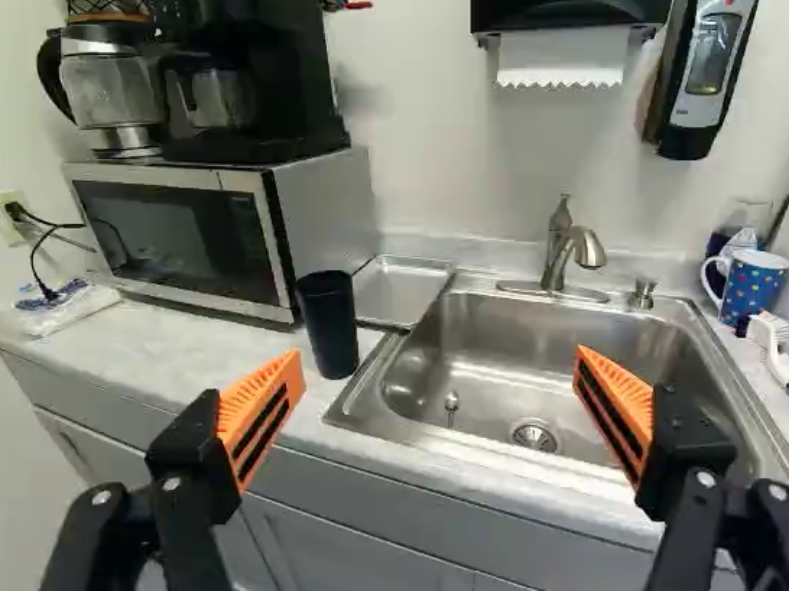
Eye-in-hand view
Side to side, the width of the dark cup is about 2.9 inches.
